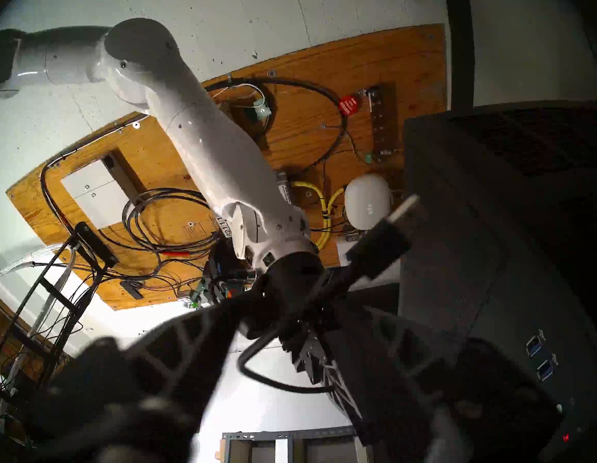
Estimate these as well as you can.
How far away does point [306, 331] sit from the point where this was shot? Estimated at 22.4 cm.
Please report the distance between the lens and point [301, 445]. About 123.7 cm from the camera.
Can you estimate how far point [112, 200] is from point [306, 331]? Estimated: 130.4 cm.
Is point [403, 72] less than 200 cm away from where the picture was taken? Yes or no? Yes
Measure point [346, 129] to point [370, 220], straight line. 42.9 cm or so.
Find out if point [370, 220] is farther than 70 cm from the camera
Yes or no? Yes
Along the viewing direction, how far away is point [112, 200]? 111.6 cm from the camera.
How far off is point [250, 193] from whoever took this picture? 31.2 cm.
